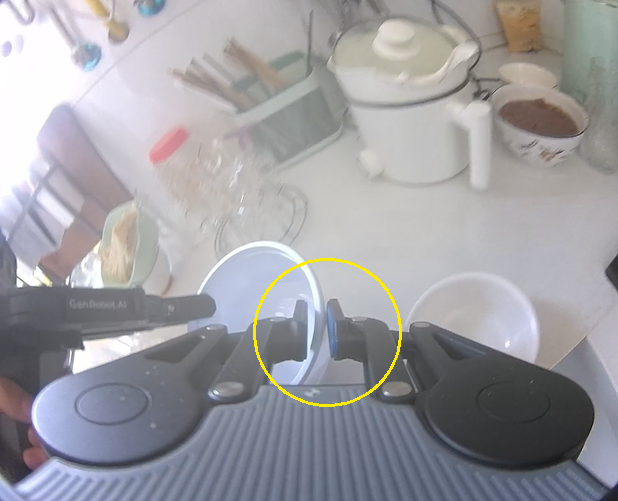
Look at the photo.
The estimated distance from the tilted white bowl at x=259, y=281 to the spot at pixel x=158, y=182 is 37.9 centimetres.
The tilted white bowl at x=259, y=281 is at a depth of 19.5 centimetres.
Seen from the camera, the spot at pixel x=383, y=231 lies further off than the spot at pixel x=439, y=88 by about 10.2 centimetres.
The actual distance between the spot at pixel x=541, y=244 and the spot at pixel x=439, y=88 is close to 20.8 centimetres.
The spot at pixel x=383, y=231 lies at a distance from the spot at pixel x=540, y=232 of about 20.2 centimetres.
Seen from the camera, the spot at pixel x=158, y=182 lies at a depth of 45.7 centimetres.
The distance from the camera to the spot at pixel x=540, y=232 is 25.6 centimetres.
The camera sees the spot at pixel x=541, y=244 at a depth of 24.8 centimetres.
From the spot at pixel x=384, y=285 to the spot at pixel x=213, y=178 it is 28.7 centimetres.
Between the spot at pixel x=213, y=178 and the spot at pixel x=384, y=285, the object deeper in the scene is the spot at pixel x=213, y=178.
